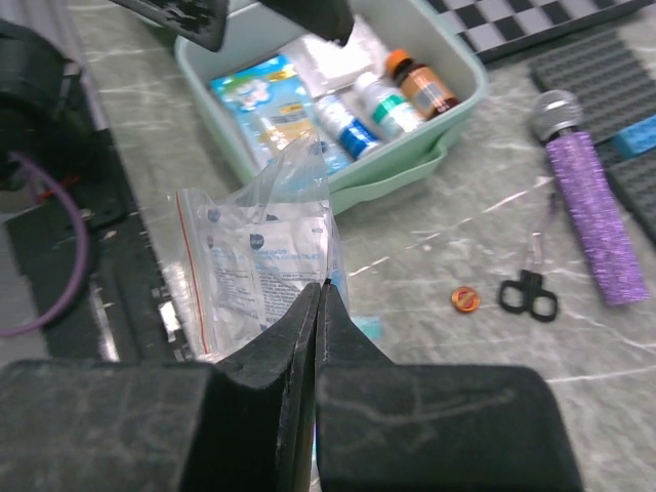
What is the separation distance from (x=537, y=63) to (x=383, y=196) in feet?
0.84

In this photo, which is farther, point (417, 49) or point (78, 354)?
point (417, 49)

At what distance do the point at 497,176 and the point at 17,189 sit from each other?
1.701 feet

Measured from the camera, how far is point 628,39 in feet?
1.73

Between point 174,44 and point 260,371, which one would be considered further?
point 174,44

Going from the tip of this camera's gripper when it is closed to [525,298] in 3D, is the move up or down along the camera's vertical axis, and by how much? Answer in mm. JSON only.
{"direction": "down", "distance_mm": 37}

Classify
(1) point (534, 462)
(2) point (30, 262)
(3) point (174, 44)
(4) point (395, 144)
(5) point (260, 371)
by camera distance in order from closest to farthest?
1. (1) point (534, 462)
2. (5) point (260, 371)
3. (4) point (395, 144)
4. (2) point (30, 262)
5. (3) point (174, 44)

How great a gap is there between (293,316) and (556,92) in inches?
18.09

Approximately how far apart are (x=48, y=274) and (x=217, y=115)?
0.23 metres

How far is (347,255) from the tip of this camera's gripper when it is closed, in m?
0.27

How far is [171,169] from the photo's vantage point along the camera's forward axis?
44.2 centimetres

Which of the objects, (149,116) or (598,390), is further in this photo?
(149,116)

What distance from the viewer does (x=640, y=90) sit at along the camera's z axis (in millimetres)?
474

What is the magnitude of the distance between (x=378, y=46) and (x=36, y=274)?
0.45 m

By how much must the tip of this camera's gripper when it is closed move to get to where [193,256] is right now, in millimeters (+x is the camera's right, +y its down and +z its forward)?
(-72, -11, 70)

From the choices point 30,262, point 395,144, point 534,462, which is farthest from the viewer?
point 30,262

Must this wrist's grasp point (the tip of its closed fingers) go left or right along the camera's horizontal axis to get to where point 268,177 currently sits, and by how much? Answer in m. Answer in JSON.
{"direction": "left", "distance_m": 0.029}

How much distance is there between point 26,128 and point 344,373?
415mm

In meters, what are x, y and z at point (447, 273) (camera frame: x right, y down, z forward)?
(0.115, 0.030, 0.414)

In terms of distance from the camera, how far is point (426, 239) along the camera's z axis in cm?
42.5

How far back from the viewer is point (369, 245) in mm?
421

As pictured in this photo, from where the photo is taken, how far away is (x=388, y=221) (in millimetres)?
430

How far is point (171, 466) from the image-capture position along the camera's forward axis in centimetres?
2.9

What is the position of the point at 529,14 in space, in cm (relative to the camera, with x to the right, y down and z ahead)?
(24.6, -29.1, 50.7)

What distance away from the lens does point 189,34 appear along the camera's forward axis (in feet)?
0.37

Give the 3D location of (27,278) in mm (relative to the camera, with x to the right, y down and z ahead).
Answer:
(-304, 34, 393)

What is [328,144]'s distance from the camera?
0.44 m
